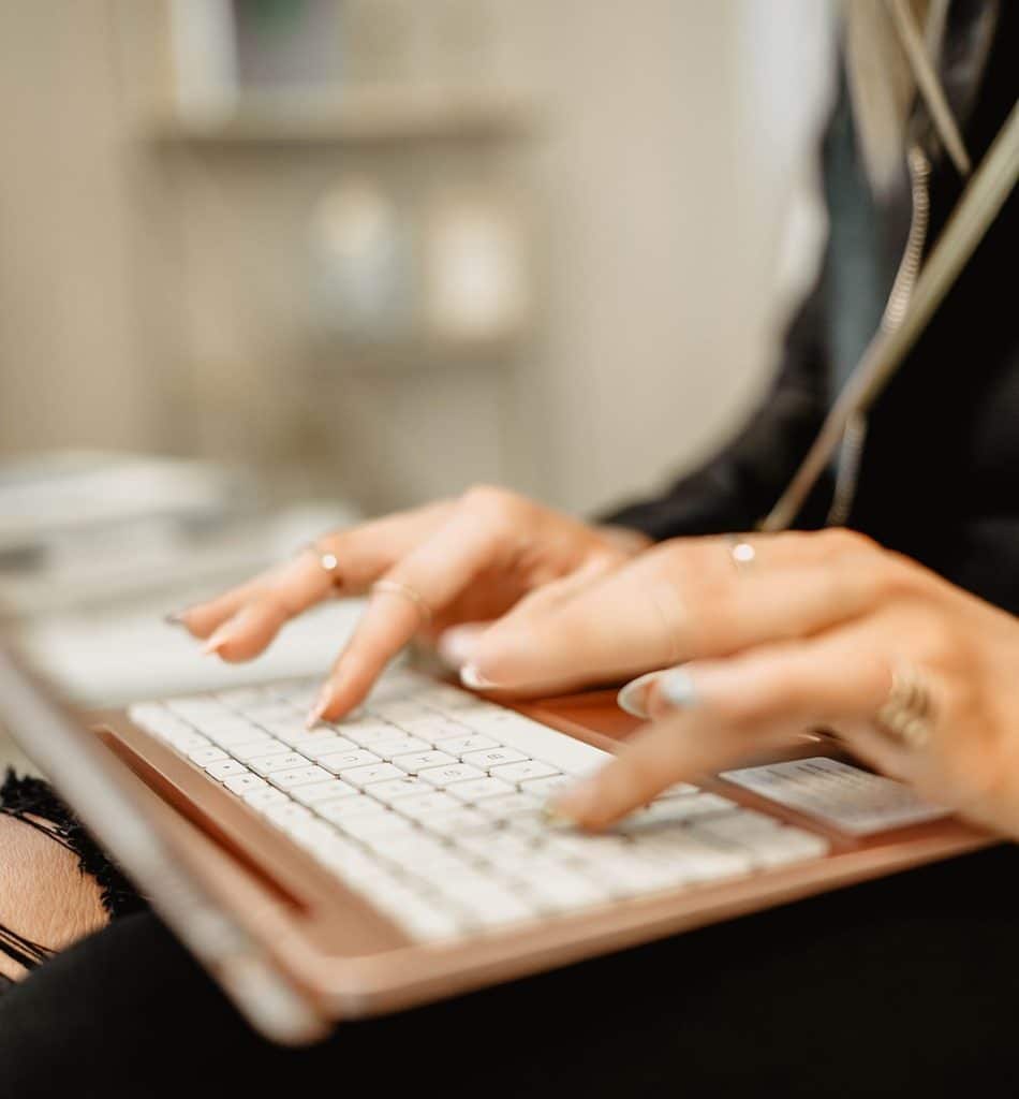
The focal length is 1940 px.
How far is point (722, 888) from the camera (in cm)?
48.2
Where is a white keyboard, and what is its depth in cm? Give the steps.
Location: (454, 804)
Edge pixels: (135, 721), (822, 853)
Apparent span = √((822 − 135)² + (853 − 721)²) = 700 px
Physical span ≈ 19.3 cm
Depth = focal length × physical span ÷ apparent span = 1940 × 19.3 ÷ 700 = 53.5 cm
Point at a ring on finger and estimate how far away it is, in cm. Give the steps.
Location: (907, 707)
Edge pixels: (906, 664), (907, 747)
Apparent span = √((907 − 906)² + (747 − 664)²) = 83 px
Physical span ≈ 2.2 cm
Depth = focal length × physical span ÷ apparent span = 1940 × 2.2 ÷ 83 = 51.4 cm
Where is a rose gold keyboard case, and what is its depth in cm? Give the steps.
Location: (422, 975)
Edge pixels: (211, 882), (988, 836)
Apparent span = √((988 − 211)² + (882 − 836)²) = 778 px
Physical span ≈ 19.1 cm
Depth = focal length × physical span ÷ apparent span = 1940 × 19.1 ÷ 778 = 47.6 cm
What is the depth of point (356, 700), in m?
0.643
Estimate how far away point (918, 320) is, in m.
0.746
